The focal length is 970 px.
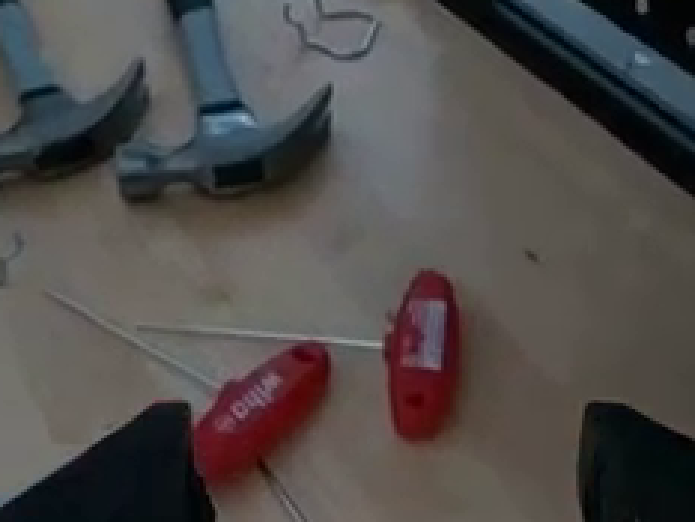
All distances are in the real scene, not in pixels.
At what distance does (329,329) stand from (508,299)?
0.076 meters

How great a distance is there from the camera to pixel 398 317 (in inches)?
14.75

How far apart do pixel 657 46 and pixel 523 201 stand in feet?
0.330

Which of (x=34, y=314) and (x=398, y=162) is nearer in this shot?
(x=34, y=314)

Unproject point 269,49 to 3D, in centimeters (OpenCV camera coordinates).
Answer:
(-4.4, -11.7, 53.3)

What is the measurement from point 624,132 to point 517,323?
0.461ft

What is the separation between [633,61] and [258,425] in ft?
0.907

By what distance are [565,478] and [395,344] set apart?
7.7 cm

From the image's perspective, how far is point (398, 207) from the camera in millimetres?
442

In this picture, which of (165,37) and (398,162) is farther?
(165,37)

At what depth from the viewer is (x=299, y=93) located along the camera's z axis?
50.2cm

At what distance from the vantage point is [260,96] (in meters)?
0.501

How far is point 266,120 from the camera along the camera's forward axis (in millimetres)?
486

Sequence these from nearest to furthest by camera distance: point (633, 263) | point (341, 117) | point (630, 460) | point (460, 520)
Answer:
point (630, 460)
point (460, 520)
point (633, 263)
point (341, 117)

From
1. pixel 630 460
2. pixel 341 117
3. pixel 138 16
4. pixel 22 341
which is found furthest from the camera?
pixel 138 16

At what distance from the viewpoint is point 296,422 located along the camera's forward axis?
0.344 metres

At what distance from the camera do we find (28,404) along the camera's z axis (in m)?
0.350

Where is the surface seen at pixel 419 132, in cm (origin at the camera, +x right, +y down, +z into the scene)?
(3.5, -6.3, 48.2)

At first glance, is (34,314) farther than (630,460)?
Yes

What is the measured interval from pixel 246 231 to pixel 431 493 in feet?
0.494

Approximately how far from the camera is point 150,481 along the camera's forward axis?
0.084 m

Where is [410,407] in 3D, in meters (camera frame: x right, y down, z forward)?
(0.022, 0.052, 0.346)

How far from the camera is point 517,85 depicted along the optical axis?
51.6 cm
